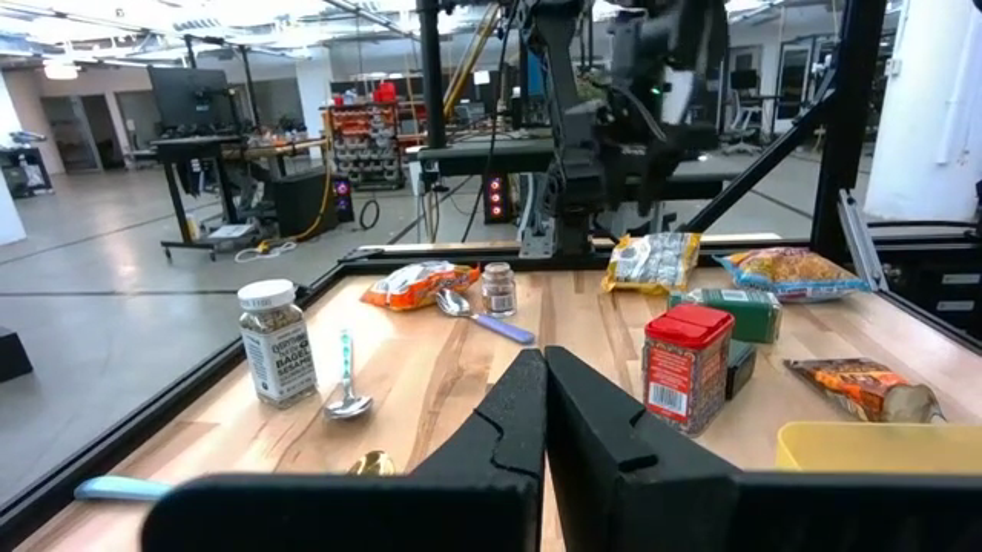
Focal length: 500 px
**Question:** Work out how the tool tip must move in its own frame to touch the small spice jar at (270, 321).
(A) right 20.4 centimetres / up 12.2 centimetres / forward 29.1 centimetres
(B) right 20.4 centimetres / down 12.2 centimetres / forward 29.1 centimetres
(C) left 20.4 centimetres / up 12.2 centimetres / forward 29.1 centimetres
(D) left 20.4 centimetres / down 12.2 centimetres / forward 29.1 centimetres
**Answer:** D

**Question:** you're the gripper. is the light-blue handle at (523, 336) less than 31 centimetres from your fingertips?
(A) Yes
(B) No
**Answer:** B

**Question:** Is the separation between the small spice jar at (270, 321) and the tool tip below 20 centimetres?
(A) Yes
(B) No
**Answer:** B

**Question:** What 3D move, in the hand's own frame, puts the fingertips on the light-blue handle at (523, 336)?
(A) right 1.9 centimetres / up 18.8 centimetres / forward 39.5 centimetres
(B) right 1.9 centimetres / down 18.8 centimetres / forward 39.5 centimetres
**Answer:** B

